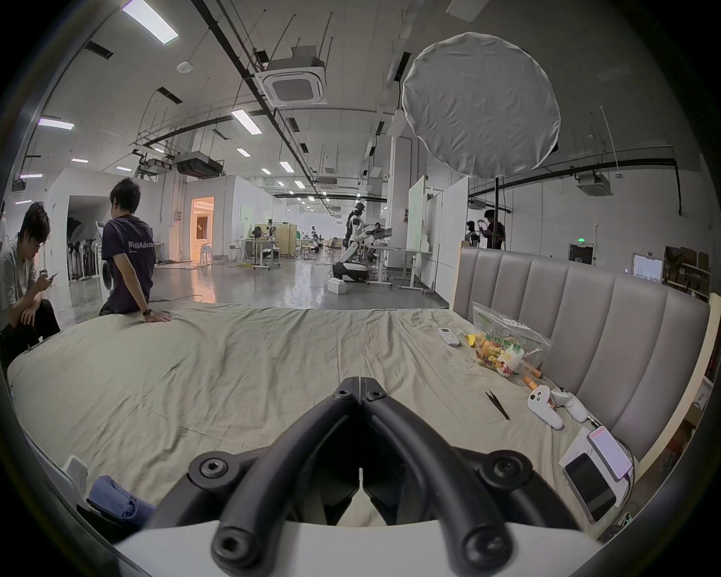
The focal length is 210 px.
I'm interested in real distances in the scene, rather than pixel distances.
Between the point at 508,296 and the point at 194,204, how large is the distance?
8514 millimetres

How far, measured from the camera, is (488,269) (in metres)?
0.784

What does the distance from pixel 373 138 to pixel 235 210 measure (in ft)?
16.607

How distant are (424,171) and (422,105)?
215.92 inches

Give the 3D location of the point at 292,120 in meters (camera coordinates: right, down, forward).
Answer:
(-2.212, -5.446, 5.246)

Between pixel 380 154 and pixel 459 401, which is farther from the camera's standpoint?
pixel 380 154

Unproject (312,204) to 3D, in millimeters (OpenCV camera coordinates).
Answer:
(-1660, -2888, 6808)

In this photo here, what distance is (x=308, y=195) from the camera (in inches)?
263.98

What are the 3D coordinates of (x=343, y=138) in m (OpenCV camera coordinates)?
(-0.580, -5.130, 6.087)

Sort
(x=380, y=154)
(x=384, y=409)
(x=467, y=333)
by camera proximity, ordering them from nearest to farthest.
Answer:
(x=384, y=409) → (x=467, y=333) → (x=380, y=154)

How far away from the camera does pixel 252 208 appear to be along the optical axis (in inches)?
266.43

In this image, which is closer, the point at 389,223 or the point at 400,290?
the point at 400,290

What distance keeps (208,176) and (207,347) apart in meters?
7.783

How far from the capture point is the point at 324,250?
6.804 m

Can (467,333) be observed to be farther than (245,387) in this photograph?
Yes

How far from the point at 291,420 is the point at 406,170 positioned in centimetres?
639.8

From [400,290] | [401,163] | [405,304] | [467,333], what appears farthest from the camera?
[401,163]

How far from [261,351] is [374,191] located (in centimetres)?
715.6

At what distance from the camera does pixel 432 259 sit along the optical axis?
3644mm

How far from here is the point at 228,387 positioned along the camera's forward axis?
401 millimetres

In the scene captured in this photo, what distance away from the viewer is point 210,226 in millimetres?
5880

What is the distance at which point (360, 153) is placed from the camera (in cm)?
661.2

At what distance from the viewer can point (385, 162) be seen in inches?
248.98
